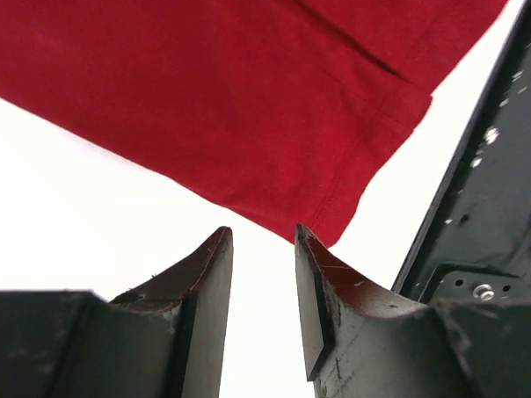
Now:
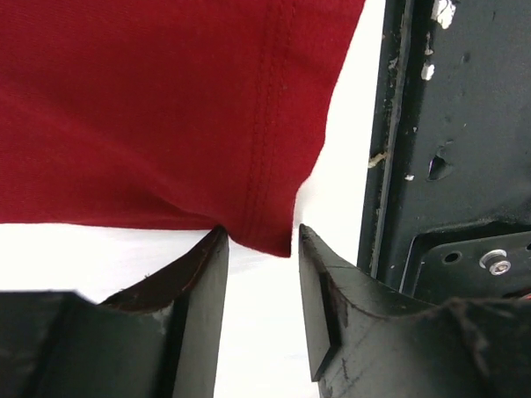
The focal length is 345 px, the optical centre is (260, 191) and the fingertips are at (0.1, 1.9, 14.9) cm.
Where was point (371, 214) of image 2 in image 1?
[417, 242]
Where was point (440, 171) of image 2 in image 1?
[464, 223]
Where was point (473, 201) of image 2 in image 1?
[477, 249]
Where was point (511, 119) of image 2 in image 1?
[509, 202]
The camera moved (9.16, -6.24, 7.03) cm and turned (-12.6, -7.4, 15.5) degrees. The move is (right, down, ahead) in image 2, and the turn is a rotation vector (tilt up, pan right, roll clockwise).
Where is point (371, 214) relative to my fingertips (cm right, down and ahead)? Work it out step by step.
In image 1: (417, 242)
Lens distortion: small
Without the rotation = (417, 242) rotated by (12.6, 7.4, -15.5) degrees = (473, 114)
Parallax in x = 473 − 371 = 102 px
Pixels from centre = 473 − 260 = 213 px
Depth = (focal length × move right − pixels from centre × move ahead) / parallax = (345 × 9.16 − 213 × 7.03) / 102 = (3160.2 − 1497.39) / 102 = 1662.81 / 102 = 16.3 cm
Right of the camera = (x − centre x) × depth / focal length = (371 − 260) × 16.3 / 345 = 5.2 cm
Down from the camera = (y − centre y) × depth / focal length = (214 − 191) × 16.3 / 345 = 1.1 cm
Offset = (right, down, depth) − fingertips = (5.2, 1.1, 16.3) − (0.1, 1.9, 14.9) = (5.1, -0.8, 1.4) cm
Between the fingers? no
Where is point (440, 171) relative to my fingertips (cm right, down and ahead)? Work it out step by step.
In image 1: (464, 223)
Lens distortion: small
Without the rotation = (464, 223) rotated by (12.6, 7.4, -15.5) degrees = (525, 78)
Parallax in y = 78 − 171 = -93 px
Pixels from centre = 78 − 191 = -113 px
Depth = (focal length × move down − pixels from centre × move ahead) / parallax = (345 × (-6.24) − (-113) × 7.03) / (-93) = (-2152.8 − (-794.39)) / (-93) = -1358.41 / (-93) = 14.6 cm
Right of the camera = (x − centre x) × depth / focal length = (440 − 260) × 14.6 / 345 = 7.6 cm
Down from the camera = (y − centre y) × depth / focal length = (171 − 191) × 14.6 / 345 = -0.8 cm
Offset = (right, down, depth) − fingertips = (7.6, -0.8, 14.6) − (0.1, 1.9, 14.9) = (7.5, -2.7, -0.3) cm
Between the fingers? no
